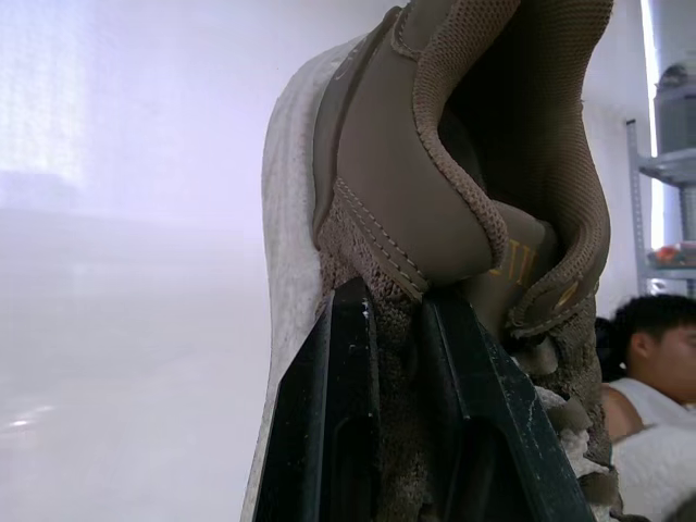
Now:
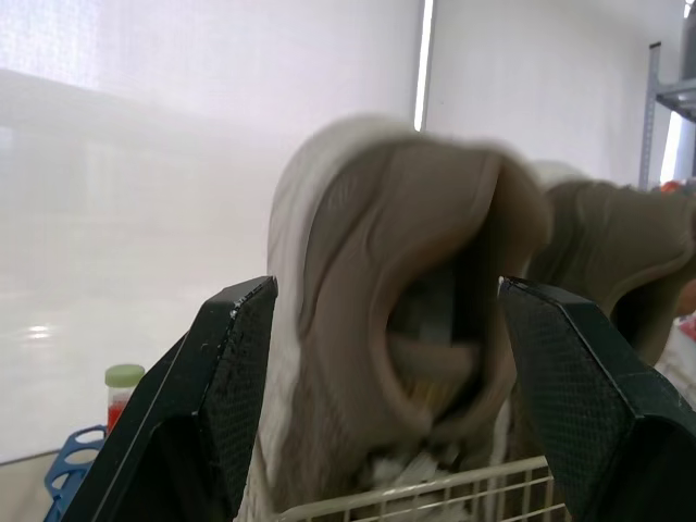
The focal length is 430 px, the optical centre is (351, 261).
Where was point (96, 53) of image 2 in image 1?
[91, 196]
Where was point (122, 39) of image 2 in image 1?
[117, 179]
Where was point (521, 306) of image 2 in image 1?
on the gripper
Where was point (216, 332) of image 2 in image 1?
on the gripper
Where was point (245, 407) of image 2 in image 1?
on the gripper
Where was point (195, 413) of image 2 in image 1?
on the gripper
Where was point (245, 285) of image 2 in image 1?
on the gripper
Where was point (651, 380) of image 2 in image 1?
on the gripper
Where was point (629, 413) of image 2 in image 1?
on the gripper
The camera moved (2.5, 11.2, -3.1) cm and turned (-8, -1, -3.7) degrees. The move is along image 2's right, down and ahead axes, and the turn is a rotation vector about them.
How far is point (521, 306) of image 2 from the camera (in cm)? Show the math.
Same point in image 1: it moves with the camera, so can't triangulate
Depth by eye ≈ 9.4 cm
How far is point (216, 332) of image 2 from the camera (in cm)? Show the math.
Same point in image 1: it moves with the camera, so can't triangulate
Depth by eye ≈ 7.0 cm
